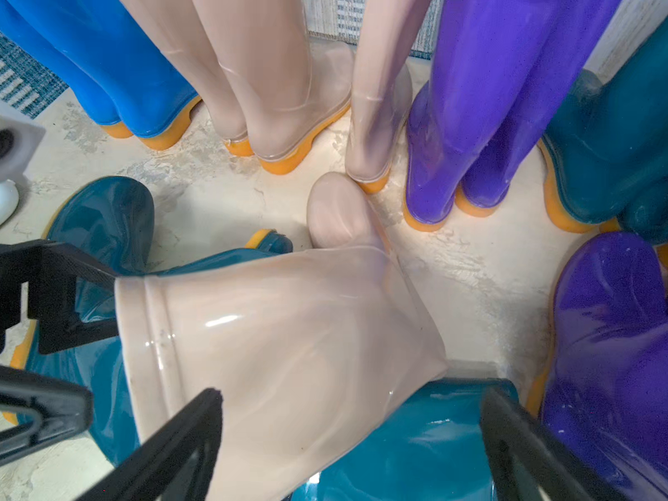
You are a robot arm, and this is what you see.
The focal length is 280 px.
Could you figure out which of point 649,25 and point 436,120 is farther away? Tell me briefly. I think point 649,25.
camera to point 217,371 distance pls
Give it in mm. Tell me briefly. Looks like 159 mm.
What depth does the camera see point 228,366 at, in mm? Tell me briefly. Maybe 161 mm.
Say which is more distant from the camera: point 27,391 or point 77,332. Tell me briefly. Point 77,332 is the more distant one.
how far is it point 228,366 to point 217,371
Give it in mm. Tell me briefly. It's about 6 mm.
